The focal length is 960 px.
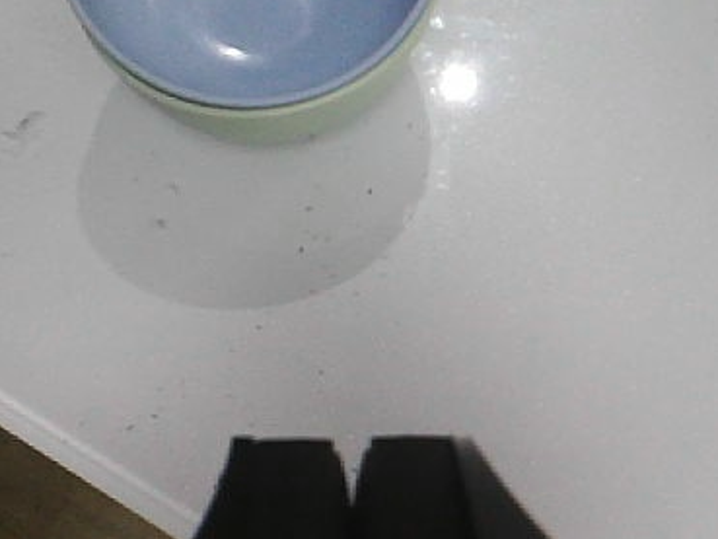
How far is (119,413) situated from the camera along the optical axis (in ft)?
1.122

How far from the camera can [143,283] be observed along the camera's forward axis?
1.182 ft

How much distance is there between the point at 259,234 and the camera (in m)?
0.366

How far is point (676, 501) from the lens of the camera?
326 millimetres

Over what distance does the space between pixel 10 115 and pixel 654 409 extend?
274 millimetres

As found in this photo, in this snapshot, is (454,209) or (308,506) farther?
(454,209)

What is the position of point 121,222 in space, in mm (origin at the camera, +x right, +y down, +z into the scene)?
(-92, -18, 370)

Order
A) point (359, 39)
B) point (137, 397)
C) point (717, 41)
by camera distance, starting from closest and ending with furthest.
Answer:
point (137, 397)
point (359, 39)
point (717, 41)

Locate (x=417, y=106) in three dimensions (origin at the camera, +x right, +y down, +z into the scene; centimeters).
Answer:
(2.4, -6.6, 38.6)

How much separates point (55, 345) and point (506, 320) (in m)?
0.166

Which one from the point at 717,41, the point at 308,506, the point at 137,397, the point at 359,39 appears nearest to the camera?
the point at 308,506

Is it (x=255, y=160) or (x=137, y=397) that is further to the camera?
(x=255, y=160)

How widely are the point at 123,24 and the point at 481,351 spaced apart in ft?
0.589

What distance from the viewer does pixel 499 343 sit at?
34.8cm

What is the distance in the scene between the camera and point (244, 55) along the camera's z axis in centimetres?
38.2

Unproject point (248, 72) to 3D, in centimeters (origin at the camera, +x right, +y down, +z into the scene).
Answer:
(-4.4, -7.8, 37.8)

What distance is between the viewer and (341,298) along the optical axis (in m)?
0.356

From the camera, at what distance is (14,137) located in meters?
0.385

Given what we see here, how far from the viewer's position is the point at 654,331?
1.141ft

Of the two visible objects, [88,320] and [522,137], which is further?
[522,137]

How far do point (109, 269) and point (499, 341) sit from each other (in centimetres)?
14.8

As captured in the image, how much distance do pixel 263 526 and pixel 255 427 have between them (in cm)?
24.6

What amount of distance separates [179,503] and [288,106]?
14.0cm
